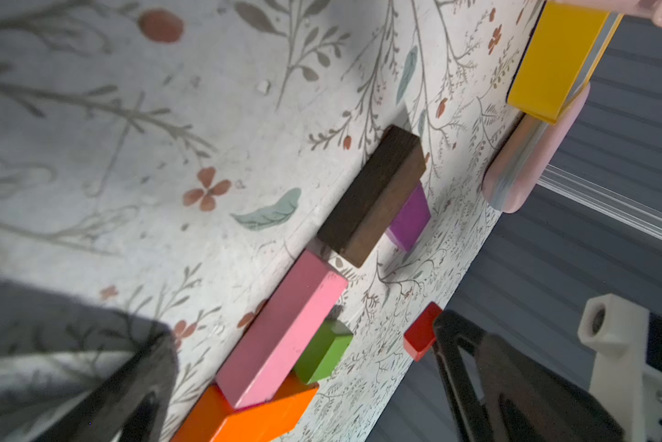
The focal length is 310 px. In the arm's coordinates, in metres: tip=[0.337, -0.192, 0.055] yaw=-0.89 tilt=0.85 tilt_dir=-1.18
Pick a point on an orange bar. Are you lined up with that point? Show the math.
Orange bar: at (218, 428)
Going straight down, the gripper lands at: (254, 275)
Error right in the image ≈ -0.035 m
Error up in the image ≈ -0.043 m
Image right, in the arm's axes = (cos(yaw), sin(yaw)) = (cos(-0.89), sin(-0.89)) = (0.629, -0.777)
Image up, in the arm's axes = (-sin(yaw), cos(yaw)) = (0.777, 0.629)
Move = error right × image right + error up × image up = -0.035 × (0.629, -0.777) + (-0.043) × (0.777, 0.629) = (-0.055, 0.000) m
Target = tip + move = (0.337, -0.192) + (-0.055, 0.000) = (0.282, -0.192) m
Length of the move = √((-0.055)² + 0.000²) = 0.055 m
Lined up (within 0.02 m)? 0.055 ≥ 0.02, so no
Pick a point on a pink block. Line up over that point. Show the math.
Pink block: at (251, 374)
Going straight down, the gripper lands at: (254, 275)
Error right in the image ≈ -0.017 m
Error up in the image ≈ -0.032 m
Image right, in the arm's axes = (cos(yaw), sin(yaw)) = (cos(-0.89), sin(-0.89)) = (0.629, -0.777)
Image up, in the arm's axes = (-sin(yaw), cos(yaw)) = (0.777, 0.629)
Move = error right × image right + error up × image up = -0.017 × (0.629, -0.777) + (-0.032) × (0.777, 0.629) = (-0.036, -0.007) m
Target = tip + move = (0.337, -0.192) + (-0.036, -0.007) = (0.301, -0.199) m
Length of the move = √((-0.036)² + (-0.007)²) = 0.037 m
Lined up already (within 0.02 m)? 0.037 ≥ 0.02, so no
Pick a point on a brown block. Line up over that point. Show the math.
Brown block: at (367, 208)
Going straight down, the gripper lands at: (254, 275)
Error right in the image ≈ 0.050 m
Error up in the image ≈ 0.006 m
Image right, in the arm's axes = (cos(yaw), sin(yaw)) = (cos(-0.89), sin(-0.89)) = (0.629, -0.777)
Image up, in the arm's axes = (-sin(yaw), cos(yaw)) = (0.777, 0.629)
Move = error right × image right + error up × image up = 0.050 × (0.629, -0.777) + 0.006 × (0.777, 0.629) = (0.036, -0.035) m
Target = tip + move = (0.337, -0.192) + (0.036, -0.035) = (0.373, -0.227) m
Length of the move = √(0.036² + (-0.035)²) = 0.050 m
Lined up already (within 0.02 m)? 0.050 ≥ 0.02, so no
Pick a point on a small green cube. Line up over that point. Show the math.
Small green cube: at (318, 361)
Going straight down, the gripper lands at: (254, 275)
Error right in the image ≈ 0.017 m
Error up in the image ≈ -0.078 m
Image right, in the arm's axes = (cos(yaw), sin(yaw)) = (cos(-0.89), sin(-0.89)) = (0.629, -0.777)
Image up, in the arm's axes = (-sin(yaw), cos(yaw)) = (0.777, 0.629)
Move = error right × image right + error up × image up = 0.017 × (0.629, -0.777) + (-0.078) × (0.777, 0.629) = (-0.050, -0.062) m
Target = tip + move = (0.337, -0.192) + (-0.050, -0.062) = (0.287, -0.254) m
Length of the move = √((-0.050)² + (-0.062)²) = 0.080 m
Lined up already (within 0.02 m)? 0.080 ≥ 0.02, so no
